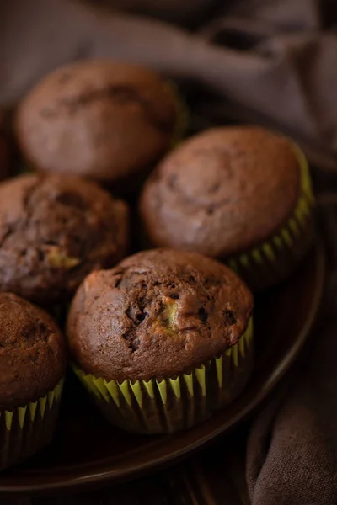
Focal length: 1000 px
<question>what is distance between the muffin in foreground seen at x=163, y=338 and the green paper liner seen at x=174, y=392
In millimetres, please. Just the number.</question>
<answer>21</answer>
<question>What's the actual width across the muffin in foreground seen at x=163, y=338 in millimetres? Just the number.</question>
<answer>70</answer>
